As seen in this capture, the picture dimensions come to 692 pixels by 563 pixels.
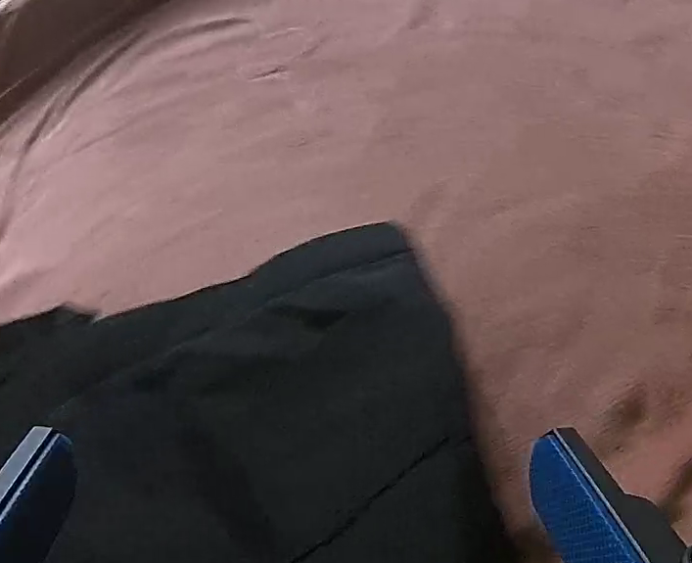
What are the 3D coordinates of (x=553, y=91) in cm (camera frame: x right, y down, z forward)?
(8.5, -7.6, 22.8)

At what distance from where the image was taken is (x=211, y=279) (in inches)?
9.82

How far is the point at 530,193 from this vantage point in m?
0.21

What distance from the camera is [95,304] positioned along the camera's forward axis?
0.891 feet

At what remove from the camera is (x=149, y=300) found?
0.847ft

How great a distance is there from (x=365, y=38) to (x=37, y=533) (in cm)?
27.2

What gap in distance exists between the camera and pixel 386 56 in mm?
278

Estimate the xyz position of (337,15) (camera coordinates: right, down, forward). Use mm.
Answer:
(-3, -146, 312)

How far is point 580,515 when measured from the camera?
0.09 metres

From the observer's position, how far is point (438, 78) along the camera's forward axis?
0.26 meters

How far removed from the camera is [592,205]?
0.20 m

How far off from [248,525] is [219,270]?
0.379 ft

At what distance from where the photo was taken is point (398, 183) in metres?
0.23

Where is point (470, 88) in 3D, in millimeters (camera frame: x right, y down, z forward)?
(54, -82, 246)
